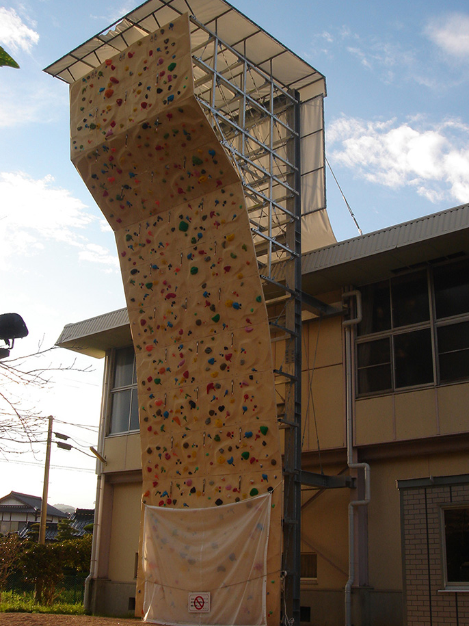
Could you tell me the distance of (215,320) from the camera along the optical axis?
53.6ft

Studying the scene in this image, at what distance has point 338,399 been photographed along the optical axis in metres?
18.6

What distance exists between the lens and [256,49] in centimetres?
1974

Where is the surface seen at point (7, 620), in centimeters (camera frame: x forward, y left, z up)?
(1450, 475, -645)

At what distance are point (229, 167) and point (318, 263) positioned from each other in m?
4.21

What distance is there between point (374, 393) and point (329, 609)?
553 cm

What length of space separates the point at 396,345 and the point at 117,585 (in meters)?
12.3

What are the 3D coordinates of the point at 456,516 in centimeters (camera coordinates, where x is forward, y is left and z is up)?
(1058, -340, -311)

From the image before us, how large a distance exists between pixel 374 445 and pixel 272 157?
8305 mm

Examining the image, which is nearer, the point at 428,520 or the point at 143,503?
the point at 428,520

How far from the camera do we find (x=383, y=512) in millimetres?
17151

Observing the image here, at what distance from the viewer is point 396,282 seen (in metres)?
18.6

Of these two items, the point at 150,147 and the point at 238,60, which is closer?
the point at 150,147

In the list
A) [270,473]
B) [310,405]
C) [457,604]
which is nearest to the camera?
[457,604]

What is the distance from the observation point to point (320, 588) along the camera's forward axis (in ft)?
58.0

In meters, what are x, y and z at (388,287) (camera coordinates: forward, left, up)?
(18.76, -4.19, 0.69)

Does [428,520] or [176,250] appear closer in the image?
[428,520]

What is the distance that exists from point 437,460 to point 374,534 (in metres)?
2.43

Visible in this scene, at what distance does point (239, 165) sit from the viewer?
59.1 feet

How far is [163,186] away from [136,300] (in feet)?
10.0

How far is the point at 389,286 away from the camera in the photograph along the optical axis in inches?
738

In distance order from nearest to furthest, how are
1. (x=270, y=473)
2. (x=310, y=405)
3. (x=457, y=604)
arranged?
(x=457, y=604) < (x=270, y=473) < (x=310, y=405)

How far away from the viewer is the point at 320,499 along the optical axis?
60.6 ft
